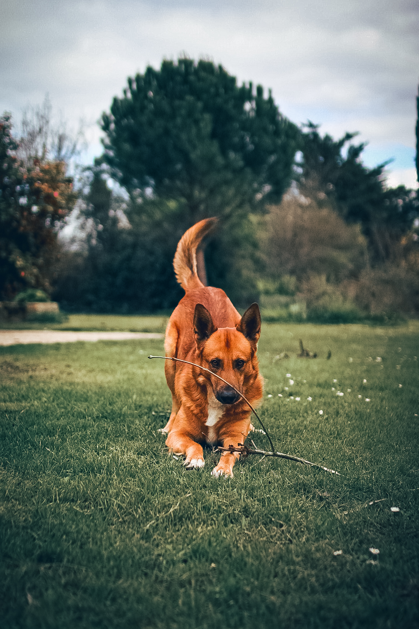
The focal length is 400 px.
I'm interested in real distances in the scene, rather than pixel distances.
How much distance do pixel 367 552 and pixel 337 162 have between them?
33.8 m

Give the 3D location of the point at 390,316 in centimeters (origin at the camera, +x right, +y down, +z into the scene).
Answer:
(718, 9, 1600)

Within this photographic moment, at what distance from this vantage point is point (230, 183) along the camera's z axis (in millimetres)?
20266

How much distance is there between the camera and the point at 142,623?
4.84ft

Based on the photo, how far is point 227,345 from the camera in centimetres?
313

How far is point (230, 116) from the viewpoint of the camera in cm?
2044

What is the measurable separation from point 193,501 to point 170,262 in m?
18.1

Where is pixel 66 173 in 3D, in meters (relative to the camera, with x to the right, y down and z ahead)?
(-8.36, -8.27, 23.61)

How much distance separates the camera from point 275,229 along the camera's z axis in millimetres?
20953

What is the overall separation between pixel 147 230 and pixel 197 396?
18972mm

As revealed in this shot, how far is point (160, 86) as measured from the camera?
20609 millimetres

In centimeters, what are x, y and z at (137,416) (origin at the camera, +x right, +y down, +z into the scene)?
(-73, 104, 411)

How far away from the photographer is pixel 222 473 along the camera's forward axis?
8.99 ft

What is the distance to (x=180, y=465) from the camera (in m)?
2.90

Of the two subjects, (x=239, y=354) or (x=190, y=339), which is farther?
(x=190, y=339)

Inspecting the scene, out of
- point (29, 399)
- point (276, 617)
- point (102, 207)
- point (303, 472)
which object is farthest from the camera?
point (102, 207)

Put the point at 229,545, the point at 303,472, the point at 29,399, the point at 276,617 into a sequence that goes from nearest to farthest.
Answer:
the point at 276,617
the point at 229,545
the point at 303,472
the point at 29,399

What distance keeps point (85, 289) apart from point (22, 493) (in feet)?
61.1

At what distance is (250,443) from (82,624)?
6.92 feet

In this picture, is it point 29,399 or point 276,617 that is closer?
point 276,617

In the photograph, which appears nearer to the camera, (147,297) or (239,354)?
(239,354)

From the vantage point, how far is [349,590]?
167 cm

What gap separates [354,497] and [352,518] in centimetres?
28
